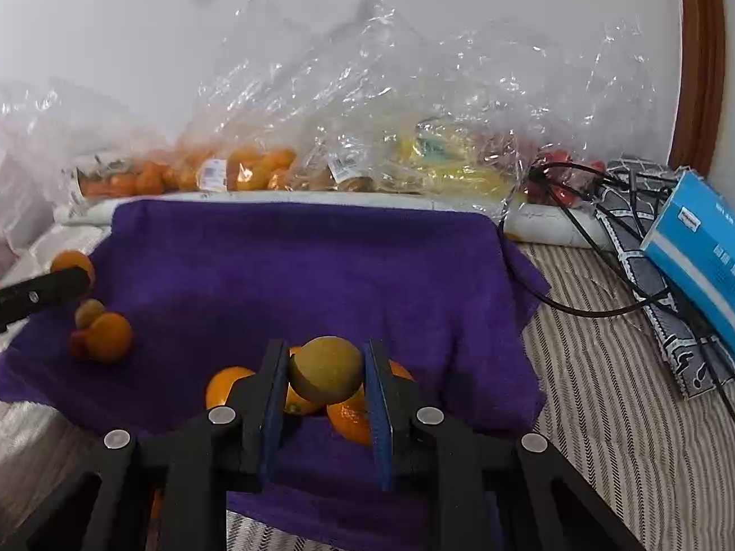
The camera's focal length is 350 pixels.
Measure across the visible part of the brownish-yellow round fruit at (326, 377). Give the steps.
True size ≈ 2.3 cm
Edges: (326, 336), (326, 404)
Size in pixels = 404 - 336 = 68 px
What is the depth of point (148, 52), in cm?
37.6
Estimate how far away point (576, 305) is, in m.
0.200
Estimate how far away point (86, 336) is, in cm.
19.6
